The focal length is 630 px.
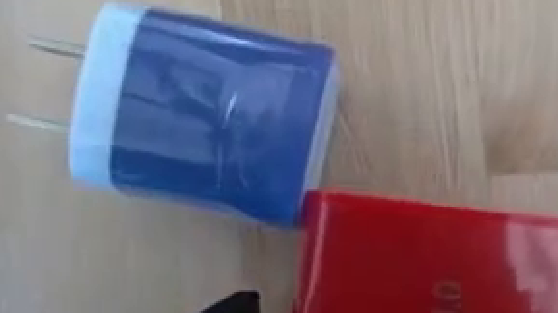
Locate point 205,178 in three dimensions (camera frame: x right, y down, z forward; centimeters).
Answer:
(-1.0, 0.3, 9.2)

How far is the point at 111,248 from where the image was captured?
122 mm

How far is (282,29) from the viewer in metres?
0.120

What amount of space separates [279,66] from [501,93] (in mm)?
45

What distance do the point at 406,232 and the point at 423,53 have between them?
0.044m

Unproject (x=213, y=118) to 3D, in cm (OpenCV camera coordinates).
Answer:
(-0.9, -0.5, 9.1)

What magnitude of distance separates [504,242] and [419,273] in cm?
1.2

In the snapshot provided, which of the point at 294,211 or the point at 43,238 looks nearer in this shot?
the point at 294,211

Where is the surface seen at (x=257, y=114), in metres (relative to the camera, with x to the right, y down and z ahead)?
(-0.003, -0.006, 0.090)

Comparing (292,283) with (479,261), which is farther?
(292,283)

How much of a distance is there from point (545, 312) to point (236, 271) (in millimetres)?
58

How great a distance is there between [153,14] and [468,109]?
5.6 centimetres

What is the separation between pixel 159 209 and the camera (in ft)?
0.396

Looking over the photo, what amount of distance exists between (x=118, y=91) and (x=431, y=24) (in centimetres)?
5.7

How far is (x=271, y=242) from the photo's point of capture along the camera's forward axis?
0.381 ft

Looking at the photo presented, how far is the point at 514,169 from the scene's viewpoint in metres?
0.110

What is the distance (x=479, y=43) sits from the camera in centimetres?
11.3

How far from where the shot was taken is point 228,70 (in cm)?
9.1

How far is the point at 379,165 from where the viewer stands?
0.376 ft

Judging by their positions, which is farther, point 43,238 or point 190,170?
point 43,238

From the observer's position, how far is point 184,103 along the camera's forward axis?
9.1cm
